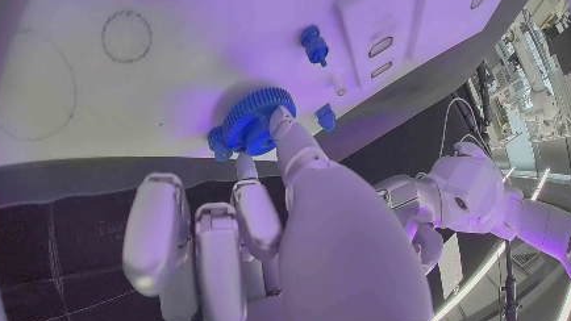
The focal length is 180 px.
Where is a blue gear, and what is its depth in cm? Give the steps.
Location: (245, 126)
Edges: (221, 159), (287, 93)
Size in the image = sqrt((287 - 221)^2 + (159 - 93)^2) = 93 px
True size: about 7.3 cm
Distance from the camera = focal length * true size / size in the image = 180 * 7.3 / 93 = 14.1 cm
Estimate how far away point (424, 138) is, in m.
0.530
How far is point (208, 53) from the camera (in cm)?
7.8
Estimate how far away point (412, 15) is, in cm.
9.7
